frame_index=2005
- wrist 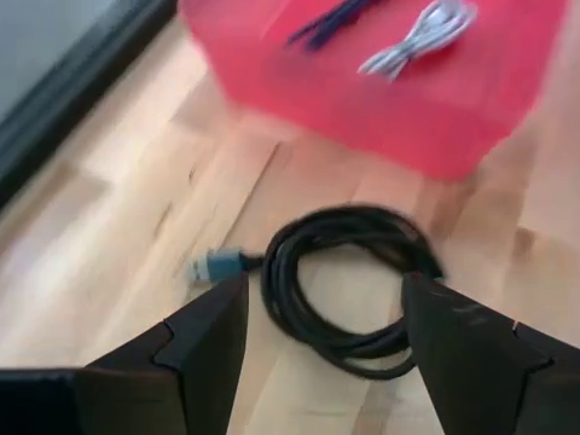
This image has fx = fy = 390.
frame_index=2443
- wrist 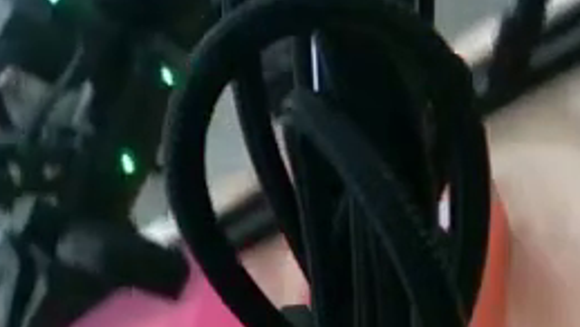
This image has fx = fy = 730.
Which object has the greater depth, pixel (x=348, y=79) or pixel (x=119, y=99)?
pixel (x=119, y=99)
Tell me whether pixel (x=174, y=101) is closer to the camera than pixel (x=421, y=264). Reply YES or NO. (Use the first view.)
NO
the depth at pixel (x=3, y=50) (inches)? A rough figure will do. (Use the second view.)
15 inches
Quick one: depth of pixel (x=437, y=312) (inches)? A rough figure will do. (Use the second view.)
3 inches
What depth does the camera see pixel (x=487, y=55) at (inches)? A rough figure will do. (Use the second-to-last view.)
10 inches
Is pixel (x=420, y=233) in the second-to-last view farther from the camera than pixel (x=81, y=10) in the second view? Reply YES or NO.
NO
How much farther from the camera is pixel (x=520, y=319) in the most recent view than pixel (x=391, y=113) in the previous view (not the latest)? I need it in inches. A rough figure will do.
8 inches
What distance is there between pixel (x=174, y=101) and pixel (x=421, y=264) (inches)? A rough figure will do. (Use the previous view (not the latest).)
7 inches
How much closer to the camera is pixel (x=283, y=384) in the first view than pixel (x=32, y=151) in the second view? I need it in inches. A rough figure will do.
9 inches
